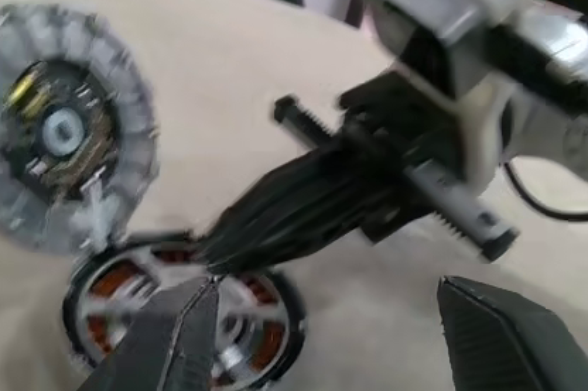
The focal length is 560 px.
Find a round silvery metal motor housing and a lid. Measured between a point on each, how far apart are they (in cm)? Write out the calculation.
Round silvery metal motor housing: at (260, 312), depth ≈ 21.3 cm
Lid: at (50, 117), depth ≈ 19.7 cm
Gap across the image ≈ 10.3 cm
Depth gap = 21.3 - 19.7 = 1.6 cm
Distance = √(gap across the image² + depth gap²) = √(10.3² + 1.6²) = 10.4 cm
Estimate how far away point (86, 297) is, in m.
0.200
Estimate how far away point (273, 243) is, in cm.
19.0
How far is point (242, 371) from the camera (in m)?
0.192
